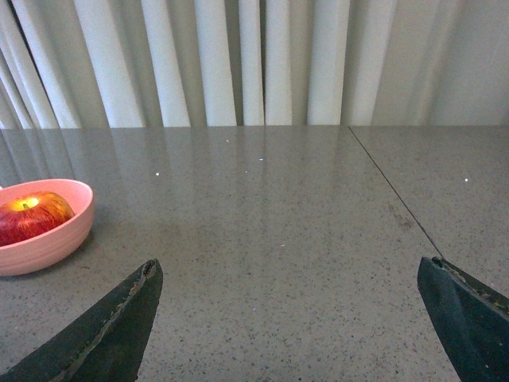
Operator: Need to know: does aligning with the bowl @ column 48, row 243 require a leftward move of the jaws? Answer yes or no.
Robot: Yes
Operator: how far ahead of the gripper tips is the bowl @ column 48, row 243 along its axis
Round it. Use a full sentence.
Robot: To be level with the bowl @ column 48, row 243, the gripper must still advance 6 in.
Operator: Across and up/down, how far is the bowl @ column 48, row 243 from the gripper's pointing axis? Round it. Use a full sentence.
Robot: The in-plane displacement from the gripper axis to the bowl @ column 48, row 243 amounts to 8 in left and 5 in down.
